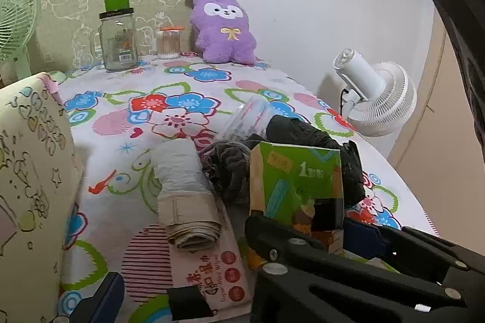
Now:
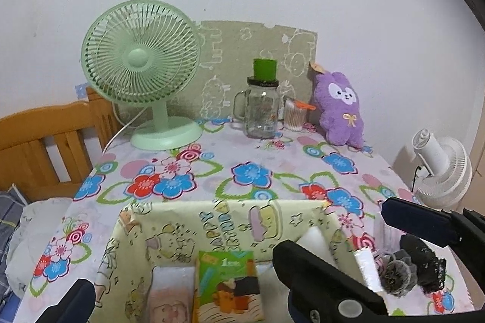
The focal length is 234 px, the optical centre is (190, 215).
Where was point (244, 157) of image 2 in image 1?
[87, 89]
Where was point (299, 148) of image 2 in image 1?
[160, 70]
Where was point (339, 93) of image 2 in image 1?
[217, 10]
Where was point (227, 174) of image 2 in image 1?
hidden
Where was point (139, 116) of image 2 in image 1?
hidden
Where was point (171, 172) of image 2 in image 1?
hidden
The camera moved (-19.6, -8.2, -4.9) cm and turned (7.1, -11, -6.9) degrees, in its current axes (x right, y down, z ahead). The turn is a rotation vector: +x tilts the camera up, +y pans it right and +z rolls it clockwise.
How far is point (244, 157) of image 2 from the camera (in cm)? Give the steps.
In image 1: (87, 89)
Lens distortion: too large to triangulate
Estimated depth: about 44.9 cm
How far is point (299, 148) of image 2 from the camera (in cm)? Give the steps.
In image 1: (160, 70)
Lens distortion: too large to triangulate
Estimated depth: about 47.3 cm
